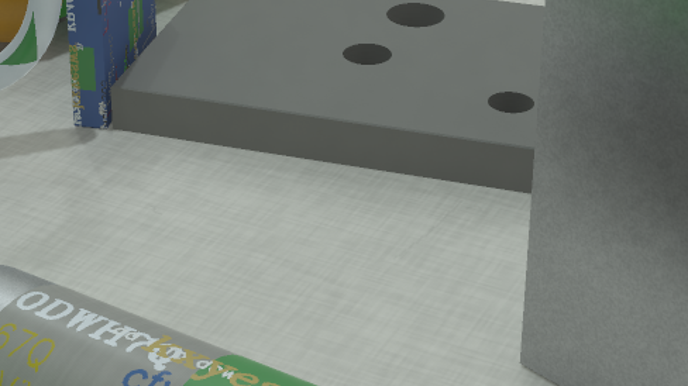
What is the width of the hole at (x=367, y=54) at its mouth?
16 mm
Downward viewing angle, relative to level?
31°
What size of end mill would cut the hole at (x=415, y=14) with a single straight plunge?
20 mm
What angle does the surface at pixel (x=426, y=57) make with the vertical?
90°
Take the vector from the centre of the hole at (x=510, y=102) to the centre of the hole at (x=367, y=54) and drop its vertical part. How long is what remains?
54 mm
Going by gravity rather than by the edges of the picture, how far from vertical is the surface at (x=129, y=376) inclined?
73°
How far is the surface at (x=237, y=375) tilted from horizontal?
10°
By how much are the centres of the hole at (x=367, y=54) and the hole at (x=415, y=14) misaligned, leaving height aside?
35 mm
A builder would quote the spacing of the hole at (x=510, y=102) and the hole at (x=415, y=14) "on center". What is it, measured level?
68 mm
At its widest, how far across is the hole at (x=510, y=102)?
14 mm
